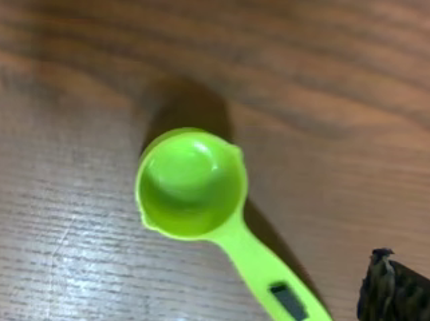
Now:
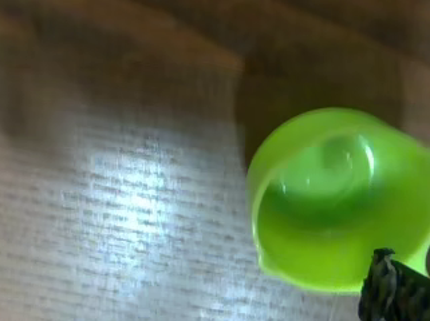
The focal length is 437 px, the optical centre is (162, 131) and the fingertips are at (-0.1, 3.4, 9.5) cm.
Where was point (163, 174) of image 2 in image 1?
[85, 177]
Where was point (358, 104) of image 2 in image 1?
[203, 127]
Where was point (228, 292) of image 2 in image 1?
[132, 260]
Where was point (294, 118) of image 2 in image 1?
[163, 134]
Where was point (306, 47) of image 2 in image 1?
[169, 92]
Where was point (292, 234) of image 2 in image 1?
[167, 210]
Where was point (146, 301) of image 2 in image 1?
[76, 272]
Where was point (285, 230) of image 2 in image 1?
[162, 207]
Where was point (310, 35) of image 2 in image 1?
[170, 85]
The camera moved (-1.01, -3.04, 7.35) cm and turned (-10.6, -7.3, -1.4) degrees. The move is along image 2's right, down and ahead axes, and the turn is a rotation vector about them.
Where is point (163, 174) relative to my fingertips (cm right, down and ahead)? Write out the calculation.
Match in image 1: (85, 177)
Lens distortion: small
With the camera's turn undone = (85, 177) rotated by (10.6, 7.3, 1.4) degrees = (142, 95)
Parallax in y = 95 - 174 = -79 px
Pixels from centre = 95 - 131 = -36 px
Depth = (focal length * move down - pixels from centre * move ahead) / parallax = (437 * (-3.04) - (-36) * 7.35) / (-79) = (-1328.48 - (-264.6)) / (-79) = -1063.88 / (-79) = 13.5 cm
Right of the camera = (x - centre x) * depth / focal length = (163 - 162) * 13.5 / 437 = 0.0 cm
Down from the camera = (y - centre y) * depth / focal length = (174 - 131) * 13.5 / 437 = 1.3 cm
Offset = (right, down, depth) - fingertips = (0.0, 1.3, 13.5) - (-0.1, 3.4, 9.5) = (0.1, -2.1, 4.0) cm
Would the fingertips close on that exact spot? no
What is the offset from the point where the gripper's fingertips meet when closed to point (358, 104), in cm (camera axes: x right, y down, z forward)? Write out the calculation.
Match in image 1: (203, 127)
Lens distortion: small
With the camera's turn undone = (203, 127) rotated by (10.6, 7.3, 1.4) degrees = (263, 46)
Parallax in x = 263 - 358 = -95 px
Pixels from centre = 263 - 162 = 101 px
Depth = (focal length * move right - pixels from centre * move ahead) / parallax = (437 * (-1.01) - 101 * 7.35) / (-95) = (-441.37 - 742.35) / (-95) = -1183.72 / (-95) = 12.5 cm
Right of the camera = (x - centre x) * depth / focal length = (358 - 162) * 12.5 / 437 = 5.6 cm
Down from the camera = (y - centre y) * depth / focal length = (104 - 131) * 12.5 / 437 = -0.8 cm
Offset = (right, down, depth) - fingertips = (5.6, -0.8, 12.5) - (-0.1, 3.4, 9.5) = (5.7, -4.2, 3.0) cm
Would the fingertips close on that exact spot? no
